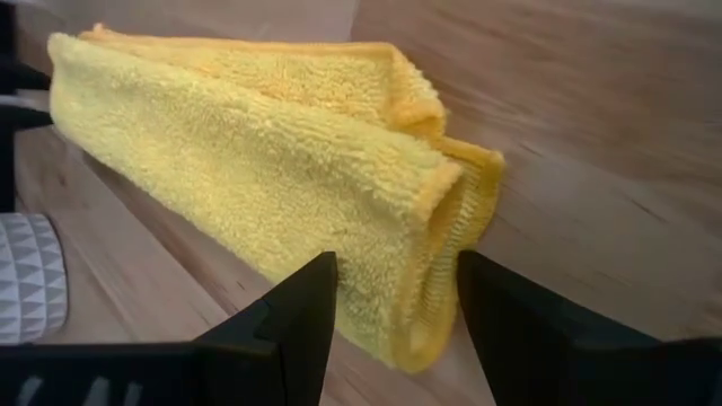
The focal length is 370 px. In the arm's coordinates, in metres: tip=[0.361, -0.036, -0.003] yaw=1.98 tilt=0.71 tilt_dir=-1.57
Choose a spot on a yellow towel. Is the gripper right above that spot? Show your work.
Yellow towel: at (279, 137)
Where the gripper would land: (402, 266)
Offset right in the picture ≈ -0.042 m
Offset up in the picture ≈ 0.040 m
Picture right, in the arm's axes = (cos(yaw), sin(yaw)) = (cos(1.98), sin(1.98)) = (-0.398, 0.917)
Picture up, in the arm's axes = (-sin(yaw), cos(yaw)) = (-0.917, -0.398)
Move = offset right × picture right + offset up × picture up = -0.042 × (-0.398, 0.917) + 0.040 × (-0.917, -0.398) = (-0.020, -0.054) m
New position = tip + move = (0.361, -0.036) + (-0.020, -0.054) = (0.341, -0.090) m
Length of the move = √((-0.020)² + (-0.054)²) = 0.058 m
Lined up (within 0.02 m)? 0.058 ≥ 0.02, so no
